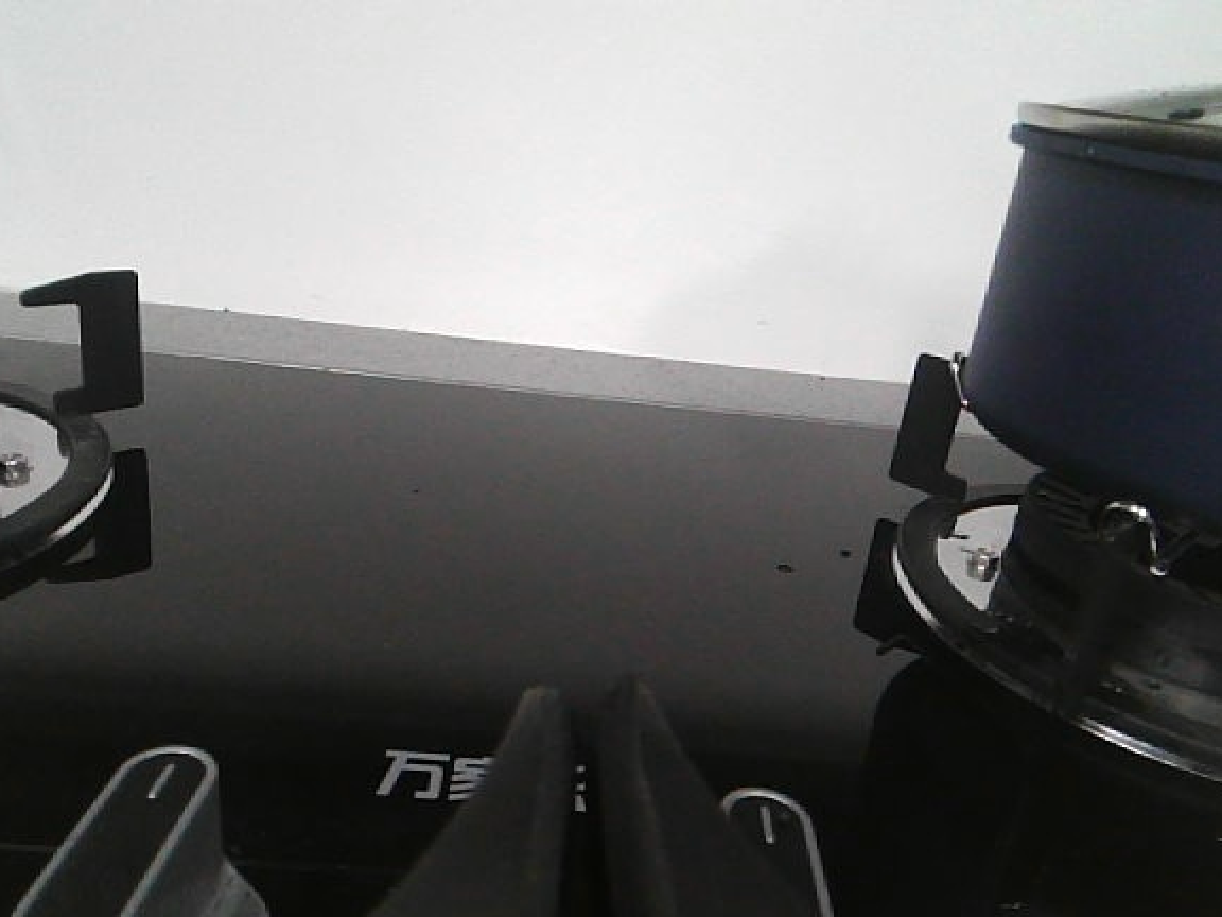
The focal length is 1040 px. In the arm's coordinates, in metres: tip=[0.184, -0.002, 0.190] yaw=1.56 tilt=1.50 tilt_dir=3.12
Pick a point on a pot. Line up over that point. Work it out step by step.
Pot: pixel (1140, 319)
Where the gripper would land: below the picture
Offset right in the picture ≈ 0.134 m
Offset up in the picture ≈ 0.152 m
Picture right, in the arm's axes = (cos(yaw), sin(yaw)) = (cos(1.56), sin(1.56)) = (0.011, 1.000)
Picture up, in the arm's axes = (-sin(yaw), cos(yaw)) = (-1.000, 0.011)
Move = offset right × picture right + offset up × picture up = 0.134 × (0.011, 1.000) + 0.152 × (-1.000, 0.011) = (-0.151, 0.136) m
Goal = tip + move = (0.184, -0.002) + (-0.151, 0.136) = (0.033, 0.134) m
Length of the move = √((-0.151)² + 0.136²) = 0.203 m
Already lined up (within 0.02 m)? 0.203 ≥ 0.02, so no
